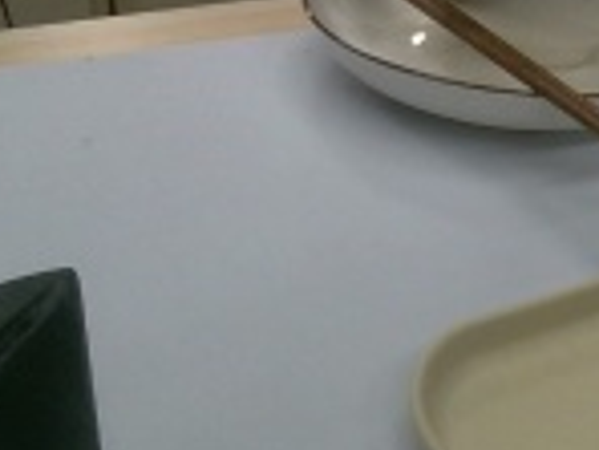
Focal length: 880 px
- The blue table cover at (159, 265) to the surface at (366, 326), how far?
1) 6.9 centimeters 2) 14.3 centimeters 3) 9.9 centimeters 4) 20.7 centimeters
- 1)
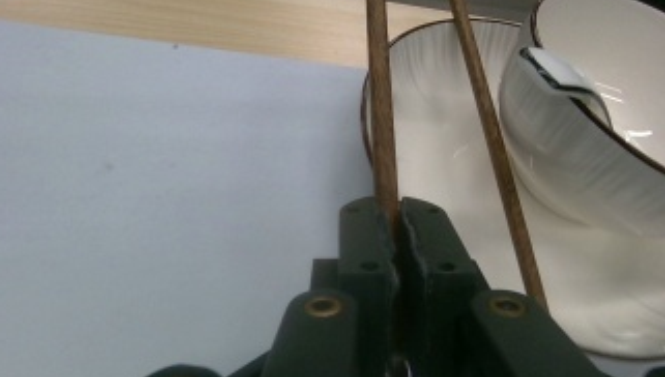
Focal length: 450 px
- The plate at (630, 291) to the surface at (545, 326), how far?
1) 15.9 centimeters 2) 23.1 centimeters 3) 10.9 centimeters 4) 33.7 centimeters
- 1)
